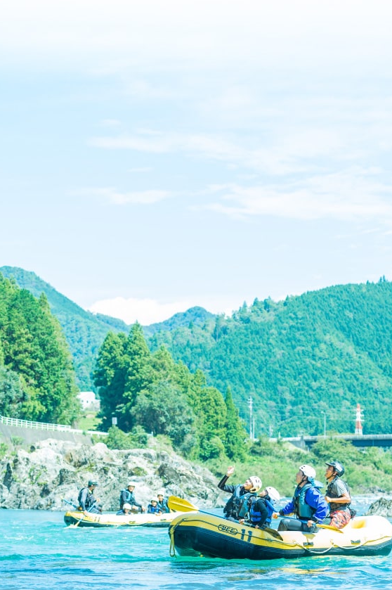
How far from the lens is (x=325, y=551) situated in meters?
23.1

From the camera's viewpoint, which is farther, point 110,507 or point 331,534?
point 110,507

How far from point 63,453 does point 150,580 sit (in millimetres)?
47127

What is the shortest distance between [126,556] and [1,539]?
824cm

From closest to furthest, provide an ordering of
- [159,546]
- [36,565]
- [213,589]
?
[213,589], [36,565], [159,546]

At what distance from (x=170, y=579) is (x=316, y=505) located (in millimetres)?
4947

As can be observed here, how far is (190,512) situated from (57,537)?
11.5 m

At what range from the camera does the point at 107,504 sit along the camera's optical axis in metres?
56.8

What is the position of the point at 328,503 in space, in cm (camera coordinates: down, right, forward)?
(523, 332, 2425)

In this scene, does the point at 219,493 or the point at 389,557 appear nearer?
the point at 389,557

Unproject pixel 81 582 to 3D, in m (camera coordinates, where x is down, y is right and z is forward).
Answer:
(5.84, -2.32, 19.59)

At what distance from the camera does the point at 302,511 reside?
77.5ft

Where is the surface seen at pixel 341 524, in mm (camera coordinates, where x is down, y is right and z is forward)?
(5745, 3656, 24269)

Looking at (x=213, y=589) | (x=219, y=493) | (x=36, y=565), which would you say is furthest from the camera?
(x=219, y=493)

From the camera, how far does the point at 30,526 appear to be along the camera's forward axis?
4089 centimetres

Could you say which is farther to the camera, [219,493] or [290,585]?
[219,493]

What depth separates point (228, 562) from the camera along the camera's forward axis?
22545 mm

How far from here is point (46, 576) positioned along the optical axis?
20.6 m

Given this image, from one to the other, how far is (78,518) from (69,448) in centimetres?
3137

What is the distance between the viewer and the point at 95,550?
28.7 meters

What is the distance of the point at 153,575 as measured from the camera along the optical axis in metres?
21.1

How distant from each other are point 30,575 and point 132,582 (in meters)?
2.45

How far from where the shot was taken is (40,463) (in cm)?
6088
